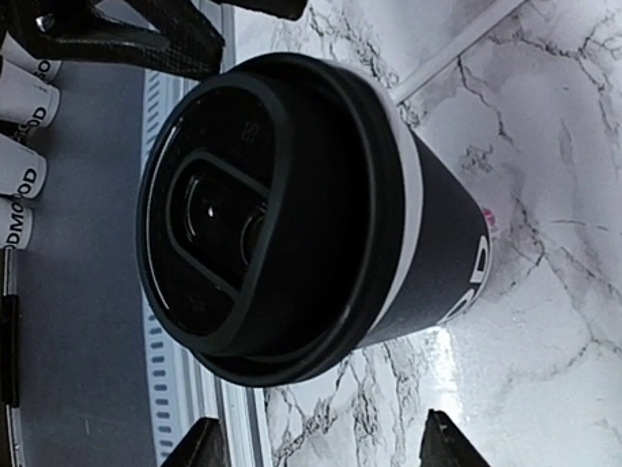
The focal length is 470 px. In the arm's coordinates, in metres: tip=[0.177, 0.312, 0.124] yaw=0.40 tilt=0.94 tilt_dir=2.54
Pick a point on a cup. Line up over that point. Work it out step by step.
Cup: at (308, 236)
Where the gripper would land: (480, 385)
Offset right in the picture ≈ 0.007 m, after correcting for the viewing angle (in raw pixels, the point is left of the landing spot)
Offset up in the picture ≈ 0.043 m
Picture right, in the arm's axes = (cos(yaw), sin(yaw)) = (cos(0.40), sin(0.40)) = (0.921, 0.389)
Picture up, in the arm's axes = (-sin(yaw), cos(yaw)) = (-0.389, 0.921)
Move = offset right * picture right + offset up * picture up = 0.007 * (0.921, 0.389) + 0.043 * (-0.389, 0.921) = (-0.010, 0.042) m
Goal = tip + move = (0.177, 0.312) + (-0.010, 0.042) = (0.167, 0.354) m
Length of the move = sqrt((-0.010)^2 + 0.042^2) = 0.043 m
Lined up to begin with (within 0.02 m)? 0.043 >= 0.02, so no
